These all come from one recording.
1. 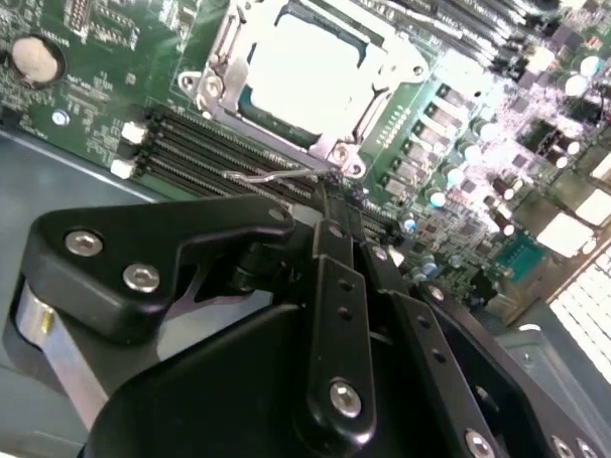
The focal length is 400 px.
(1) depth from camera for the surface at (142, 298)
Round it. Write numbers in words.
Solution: Seven centimetres
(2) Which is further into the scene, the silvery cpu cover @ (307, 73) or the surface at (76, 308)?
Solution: The silvery cpu cover @ (307, 73)
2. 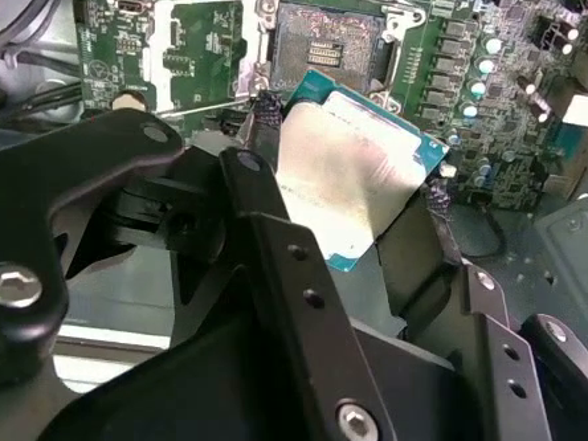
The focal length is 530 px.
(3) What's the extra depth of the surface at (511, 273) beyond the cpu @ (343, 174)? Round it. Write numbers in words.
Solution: Sixteen centimetres
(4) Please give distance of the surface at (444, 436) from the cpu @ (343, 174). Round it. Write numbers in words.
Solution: Eight centimetres
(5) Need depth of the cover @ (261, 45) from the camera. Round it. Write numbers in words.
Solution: Twenty-nine centimetres
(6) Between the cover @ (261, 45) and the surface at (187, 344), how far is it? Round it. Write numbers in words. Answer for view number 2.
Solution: Twenty-five centimetres
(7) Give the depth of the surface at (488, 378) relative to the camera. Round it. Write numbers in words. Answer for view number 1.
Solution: Ten centimetres
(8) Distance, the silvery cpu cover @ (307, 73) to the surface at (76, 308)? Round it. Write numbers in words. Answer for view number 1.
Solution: Fifteen centimetres
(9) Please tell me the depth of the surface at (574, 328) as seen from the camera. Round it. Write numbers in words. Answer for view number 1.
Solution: Nineteen centimetres
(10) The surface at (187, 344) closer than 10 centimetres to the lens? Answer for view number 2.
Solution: Yes
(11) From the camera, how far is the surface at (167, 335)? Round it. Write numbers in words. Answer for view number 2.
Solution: Twenty-three centimetres
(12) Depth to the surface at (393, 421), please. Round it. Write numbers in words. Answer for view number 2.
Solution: Seven centimetres
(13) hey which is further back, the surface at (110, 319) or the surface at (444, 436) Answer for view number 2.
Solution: The surface at (110, 319)
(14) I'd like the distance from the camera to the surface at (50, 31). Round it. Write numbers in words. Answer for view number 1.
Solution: Eighteen centimetres
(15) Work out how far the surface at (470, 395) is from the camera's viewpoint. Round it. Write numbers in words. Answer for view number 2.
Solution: Eight centimetres
